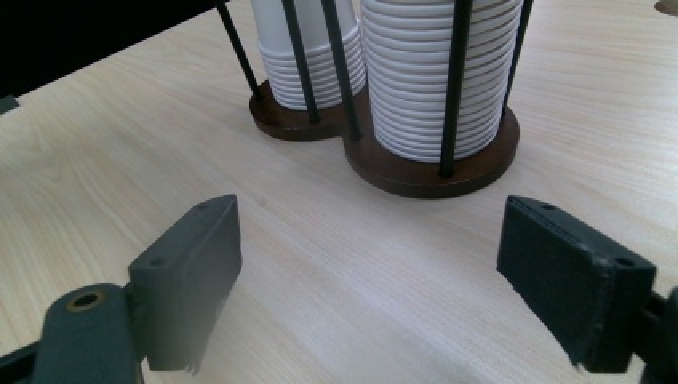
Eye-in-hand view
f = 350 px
- The surface at (493, 308) is how far from the camera?
Options: 136.4 cm | 30.7 cm | 64.7 cm | 14.6 cm
- 14.6 cm
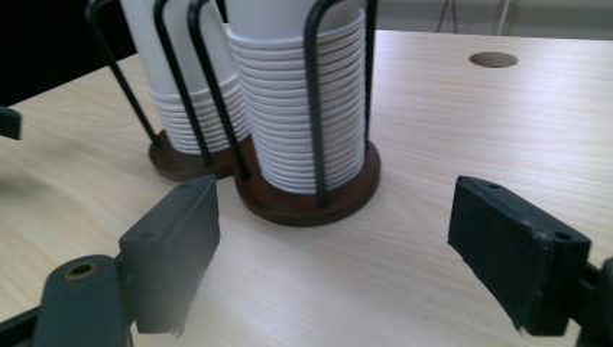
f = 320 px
- The surface at (550, 321) is how far from the camera?
Options: 14.8 cm | 6.8 cm
- 6.8 cm
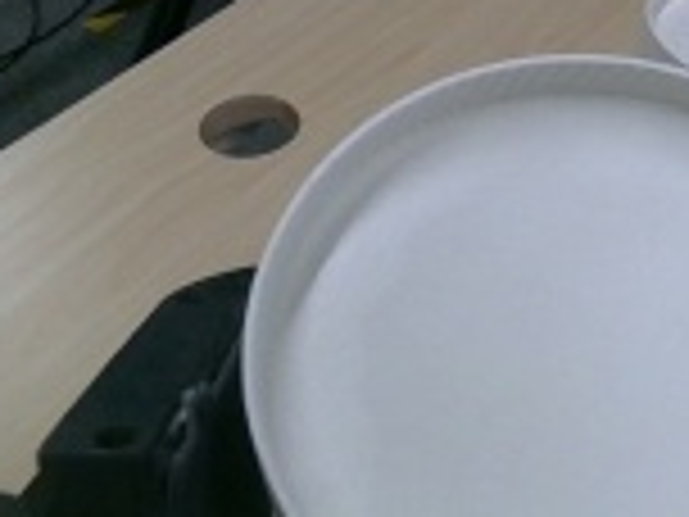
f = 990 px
- The surface at (636, 410) is how far from the camera?
Options: 0.8 cm | 3.5 cm | 7.6 cm | 1.7 cm
- 7.6 cm
